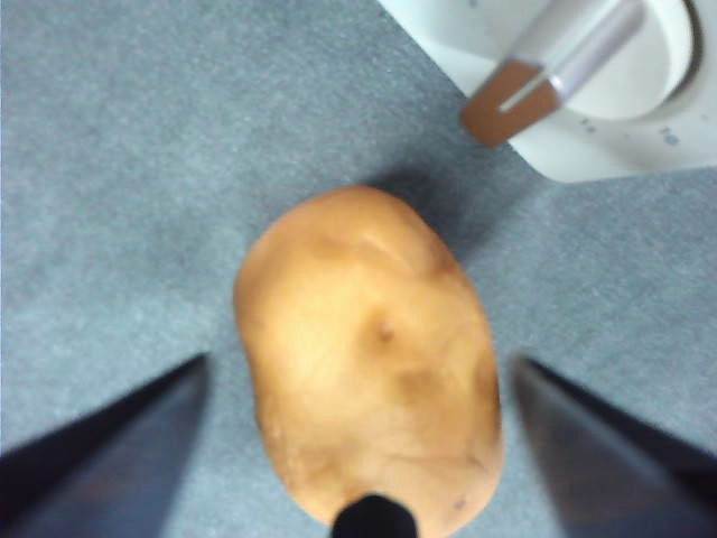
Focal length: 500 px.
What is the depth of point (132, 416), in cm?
9.3
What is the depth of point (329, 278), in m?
0.104
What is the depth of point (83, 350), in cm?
14.5
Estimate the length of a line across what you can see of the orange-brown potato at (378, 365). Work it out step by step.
Physical span ≈ 5.5 cm
Endpoints: (254, 391), (492, 342)
Span in the image = √((492 - 254)² + (391 - 342)²) = 243 px
